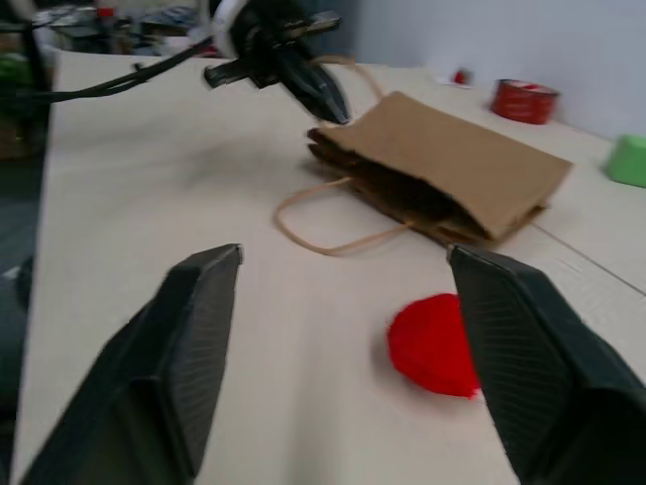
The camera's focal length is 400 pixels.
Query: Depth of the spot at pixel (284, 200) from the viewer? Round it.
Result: The camera is 33 cm from the spot at pixel (284, 200).
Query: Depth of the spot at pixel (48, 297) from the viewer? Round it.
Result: The camera is 22 cm from the spot at pixel (48, 297).
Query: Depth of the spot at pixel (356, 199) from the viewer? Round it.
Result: The camera is 34 cm from the spot at pixel (356, 199).
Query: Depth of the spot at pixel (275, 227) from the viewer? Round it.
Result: The camera is 30 cm from the spot at pixel (275, 227).
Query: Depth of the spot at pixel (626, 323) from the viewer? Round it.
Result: The camera is 26 cm from the spot at pixel (626, 323).
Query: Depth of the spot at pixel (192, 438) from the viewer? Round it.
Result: The camera is 7 cm from the spot at pixel (192, 438).
